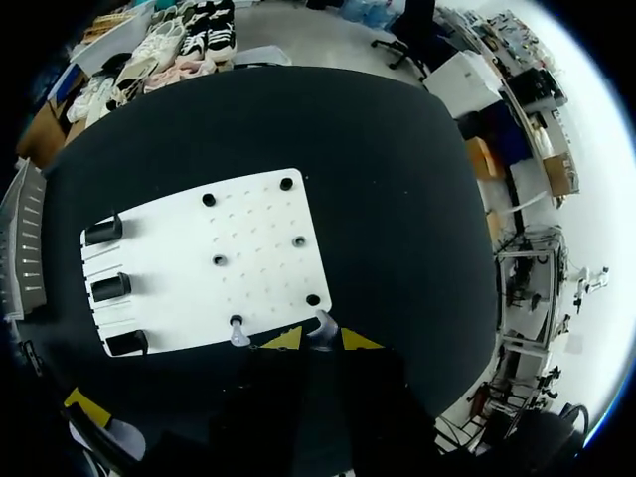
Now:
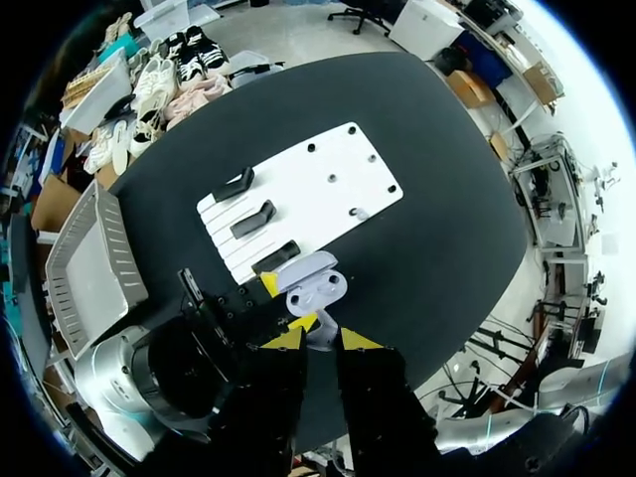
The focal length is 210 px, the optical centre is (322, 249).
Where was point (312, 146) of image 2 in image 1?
[210, 198]
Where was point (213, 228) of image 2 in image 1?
[87, 270]
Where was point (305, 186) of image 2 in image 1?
[181, 260]
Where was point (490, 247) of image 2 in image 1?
[437, 378]
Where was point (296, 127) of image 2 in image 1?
[209, 159]
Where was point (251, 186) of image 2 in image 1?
[124, 236]
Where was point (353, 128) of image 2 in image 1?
[288, 181]
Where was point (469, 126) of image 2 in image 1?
[475, 215]
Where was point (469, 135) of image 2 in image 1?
[470, 228]
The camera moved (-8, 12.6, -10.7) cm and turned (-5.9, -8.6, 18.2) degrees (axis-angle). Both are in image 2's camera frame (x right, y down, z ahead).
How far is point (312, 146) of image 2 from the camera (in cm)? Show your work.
Match in image 1: (210, 198)
Lens distortion: too large to triangulate
Depth by eye ≈ 29.8 cm
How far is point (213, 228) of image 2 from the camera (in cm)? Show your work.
Match in image 1: (87, 270)
Lens distortion: too large to triangulate
Depth by eye ≈ 28.1 cm
